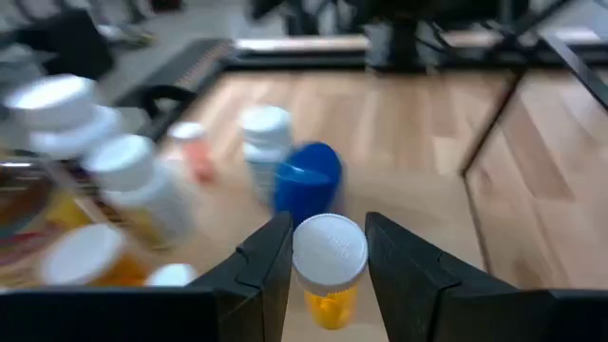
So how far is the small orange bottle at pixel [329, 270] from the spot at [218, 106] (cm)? The straight-line distance between the small orange bottle at pixel [329, 270] and the spot at [218, 106] is 49.3 centimeters.
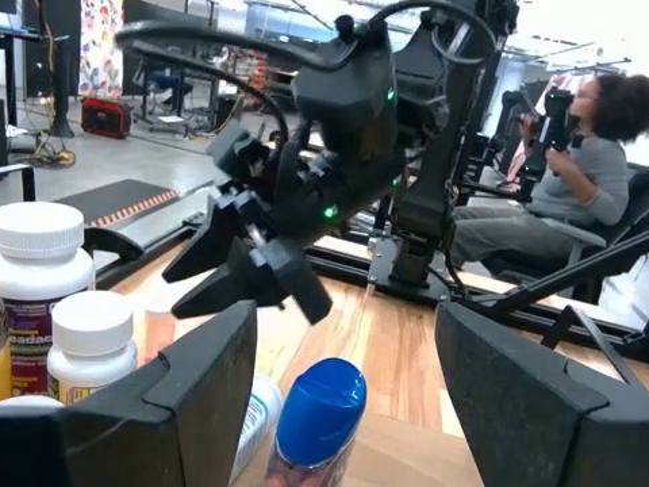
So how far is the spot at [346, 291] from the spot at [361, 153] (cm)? The straight-line distance between the spot at [346, 291] and the spot at [361, 153] is 37.6 centimeters.
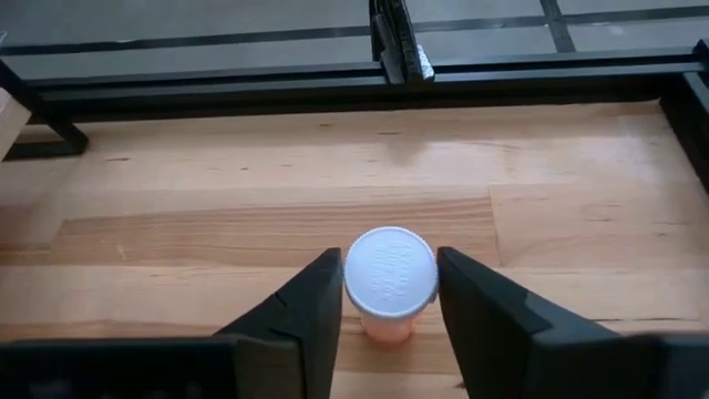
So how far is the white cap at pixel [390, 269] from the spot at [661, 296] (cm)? The straight-line distance between the white cap at pixel [390, 269] and the spot at [661, 296] is 13.0 centimeters.
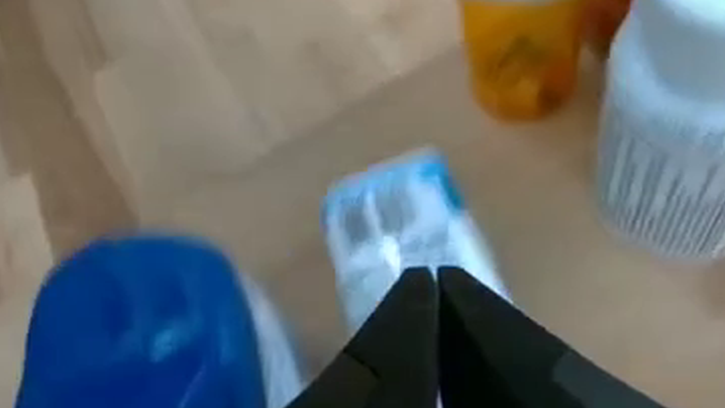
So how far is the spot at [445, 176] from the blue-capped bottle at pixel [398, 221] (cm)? The straight-line distance between the spot at [445, 176] and the blue-capped bottle at pixel [398, 221] is 1.9 centimeters.
